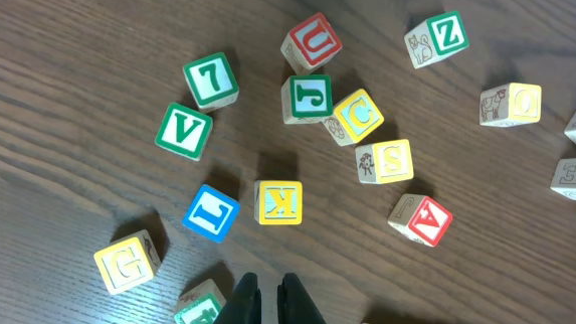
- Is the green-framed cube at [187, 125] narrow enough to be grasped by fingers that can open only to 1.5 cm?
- no
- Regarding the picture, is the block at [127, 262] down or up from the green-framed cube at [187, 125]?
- down
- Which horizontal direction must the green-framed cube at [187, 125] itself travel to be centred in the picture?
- right
